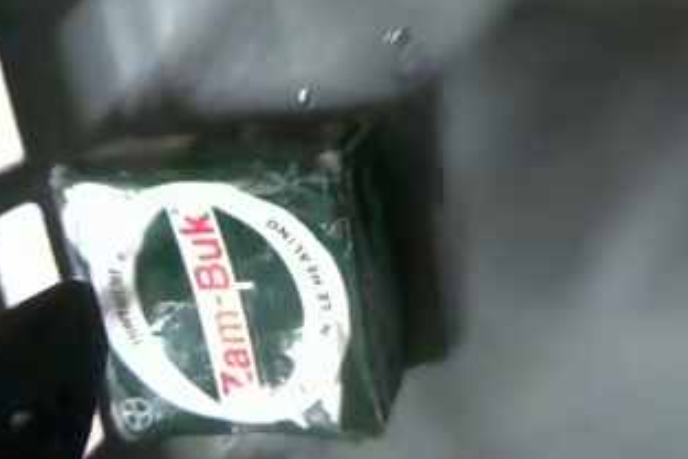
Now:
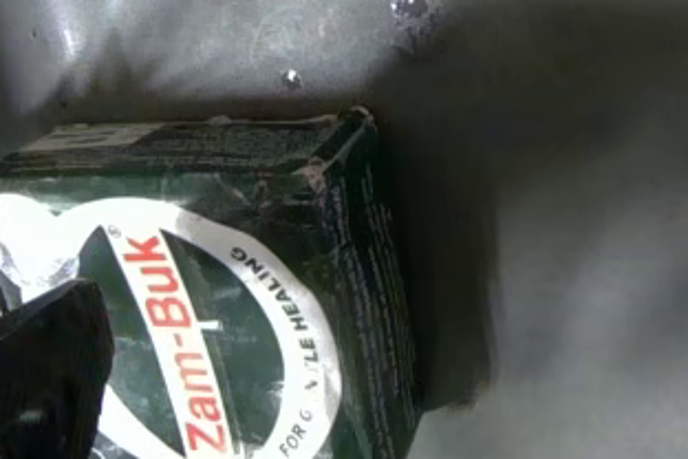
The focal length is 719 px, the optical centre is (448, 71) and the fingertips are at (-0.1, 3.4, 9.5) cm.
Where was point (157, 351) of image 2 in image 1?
[200, 311]
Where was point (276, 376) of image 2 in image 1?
[297, 325]
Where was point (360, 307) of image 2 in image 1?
[365, 267]
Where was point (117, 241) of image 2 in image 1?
[176, 218]
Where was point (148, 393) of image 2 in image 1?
[190, 349]
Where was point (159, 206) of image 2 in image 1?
[213, 187]
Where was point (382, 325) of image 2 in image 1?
[379, 286]
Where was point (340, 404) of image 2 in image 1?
[349, 345]
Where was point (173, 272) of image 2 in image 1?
[218, 242]
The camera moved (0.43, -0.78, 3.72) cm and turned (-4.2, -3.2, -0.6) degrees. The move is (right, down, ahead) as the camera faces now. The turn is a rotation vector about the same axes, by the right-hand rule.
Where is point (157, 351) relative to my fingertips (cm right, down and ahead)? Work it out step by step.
Match in image 1: (200, 311)
Lens distortion: small
With the camera's turn undone = (200, 311) rotated by (4.2, 3.2, 0.6) degrees = (247, 248)
Shift in y = 248 - 351 = -103 px
Pixels from centre = 248 - 71 = 177 px
Depth = (focal length * move down - pixels from centre * move ahead) / shift = (719 * (-0.78) - 177 * 3.72) / (-103) = (-560.82 - 658.44) / (-103) = -1219.26 / (-103) = 11.8 cm
Right of the camera = (x - centre x) * depth / focal length = (157 - 448) * 11.8 / 719 = -4.8 cm
Down from the camera = (y - centre y) * depth / focal length = (351 - 71) * 11.8 / 719 = 4.6 cm
Offset = (right, down, depth) - fingertips = (-4.8, 4.6, 11.8) - (-0.1, 3.4, 9.5) = (-4.7, 1.2, 2.3) cm
Between the fingers? no
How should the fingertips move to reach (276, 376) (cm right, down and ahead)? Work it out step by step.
Match in image 1: (297, 325)
Lens distortion: small
With the camera's turn undone = (297, 325) rotated by (4.2, 3.2, 0.6) degrees = (339, 264)
Shift in y = 264 - 376 = -112 px
Pixels from centre = 264 - 71 = 193 px
Depth = (focal length * move down - pixels from centre * move ahead) / shift = (719 * (-0.78) - 193 * 3.72) / (-112) = (-560.82 - 717.96) / (-112) = -1278.78 / (-112) = 11.4 cm
Right of the camera = (x - centre x) * depth / focal length = (276 - 448) * 11.4 / 719 = -2.7 cm
Down from the camera = (y - centre y) * depth / focal length = (376 - 71) * 11.4 / 719 = 4.8 cm
Offset = (right, down, depth) - fingertips = (-2.7, 4.8, 11.4) - (-0.1, 3.4, 9.5) = (-2.6, 1.4, 1.9) cm
Between the fingers? no
